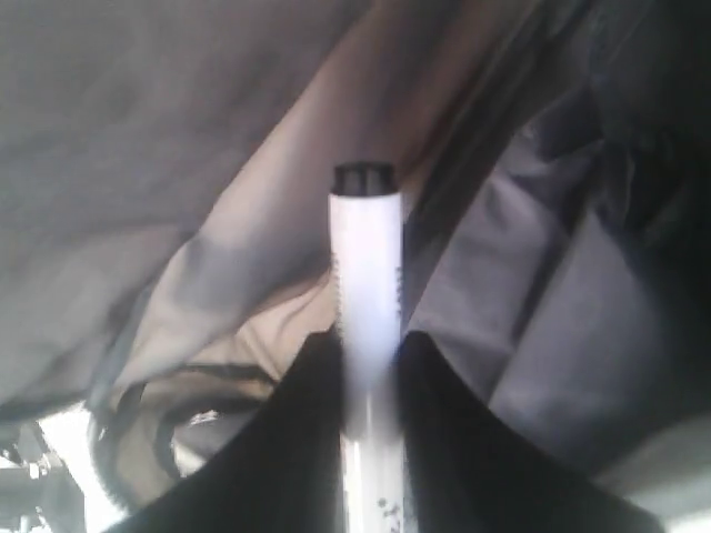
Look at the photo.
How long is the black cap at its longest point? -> 0.012 meters
